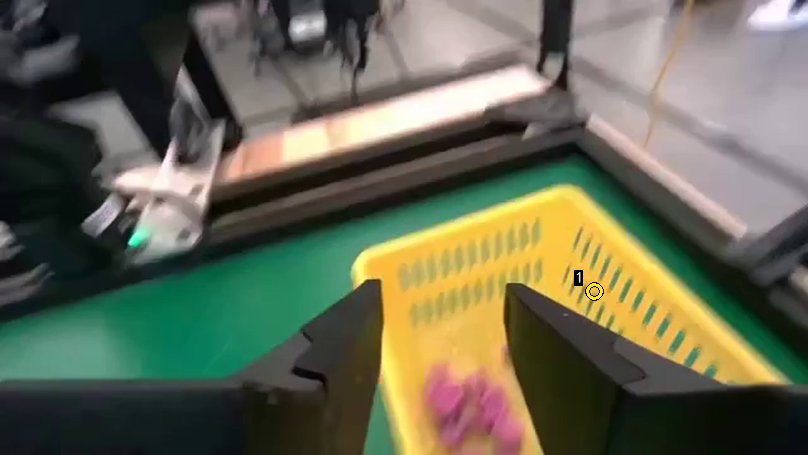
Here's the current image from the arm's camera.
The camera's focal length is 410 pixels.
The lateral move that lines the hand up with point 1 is 7 cm to the right.
